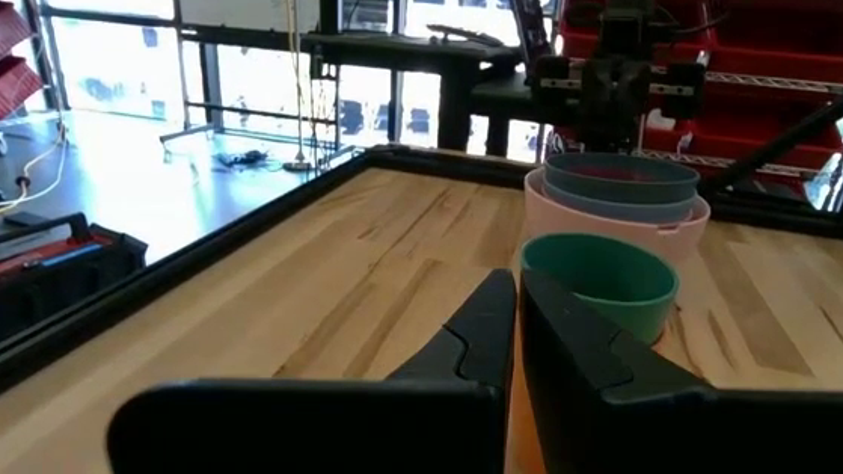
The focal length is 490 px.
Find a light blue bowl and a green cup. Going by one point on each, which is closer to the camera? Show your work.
Light blue bowl: at (656, 215), depth ≈ 42.5 cm
Green cup: at (617, 277), depth ≈ 26.8 cm
Compare the depths: 26.8 < 42.5
Closer to the camera: green cup
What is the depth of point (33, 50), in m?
3.28
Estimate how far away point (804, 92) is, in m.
1.96
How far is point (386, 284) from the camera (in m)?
0.45
